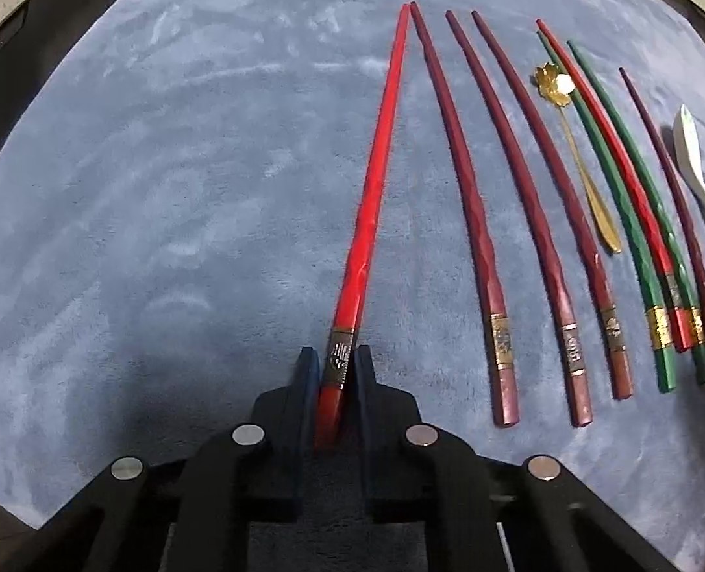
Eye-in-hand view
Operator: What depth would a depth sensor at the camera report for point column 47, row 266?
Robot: Roughly 0.124 m.
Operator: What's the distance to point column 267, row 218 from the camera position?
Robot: Depth: 0.142 m.
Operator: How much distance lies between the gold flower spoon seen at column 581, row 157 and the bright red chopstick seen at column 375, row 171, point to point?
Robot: Best guess: 0.116 m.
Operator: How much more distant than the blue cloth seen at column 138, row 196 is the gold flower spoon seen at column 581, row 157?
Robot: Close to 0.038 m.
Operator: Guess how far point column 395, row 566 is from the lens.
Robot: Looks like 0.106 m.
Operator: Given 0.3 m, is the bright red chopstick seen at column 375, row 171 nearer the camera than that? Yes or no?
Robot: yes
